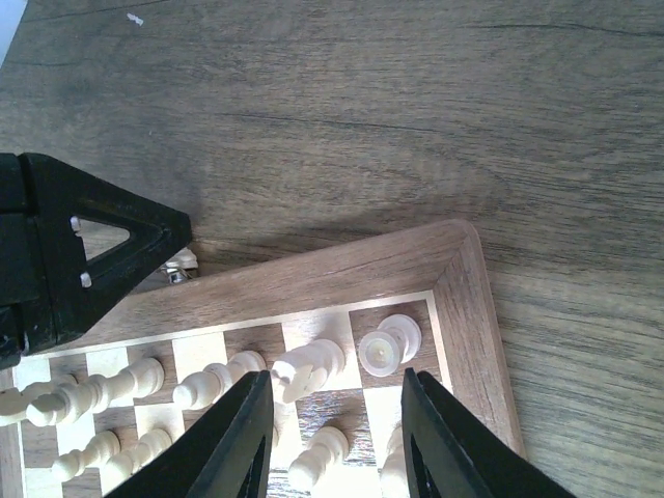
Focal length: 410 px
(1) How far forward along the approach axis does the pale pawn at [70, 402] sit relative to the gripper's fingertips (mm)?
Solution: 41 mm
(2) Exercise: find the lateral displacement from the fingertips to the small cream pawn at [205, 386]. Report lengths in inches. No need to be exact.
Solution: left by 2 in
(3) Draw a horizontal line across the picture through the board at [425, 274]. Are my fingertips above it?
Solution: no
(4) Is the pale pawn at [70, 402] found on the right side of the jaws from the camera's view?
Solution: no
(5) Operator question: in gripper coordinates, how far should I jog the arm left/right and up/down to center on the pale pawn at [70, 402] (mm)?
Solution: left by 102 mm, down by 47 mm
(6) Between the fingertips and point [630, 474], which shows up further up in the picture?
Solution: the fingertips
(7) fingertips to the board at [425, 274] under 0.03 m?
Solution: no
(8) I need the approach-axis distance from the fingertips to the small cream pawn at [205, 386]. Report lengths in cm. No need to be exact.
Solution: 4 cm
